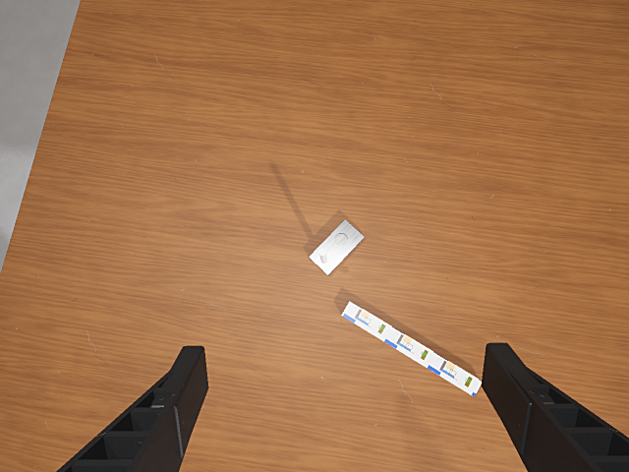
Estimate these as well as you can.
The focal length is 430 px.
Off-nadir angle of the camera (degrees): 12
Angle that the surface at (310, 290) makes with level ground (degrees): 0
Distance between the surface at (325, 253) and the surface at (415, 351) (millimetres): 147
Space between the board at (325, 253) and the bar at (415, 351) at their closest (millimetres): 37
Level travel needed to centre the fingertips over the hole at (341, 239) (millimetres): 112
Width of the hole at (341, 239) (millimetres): 15
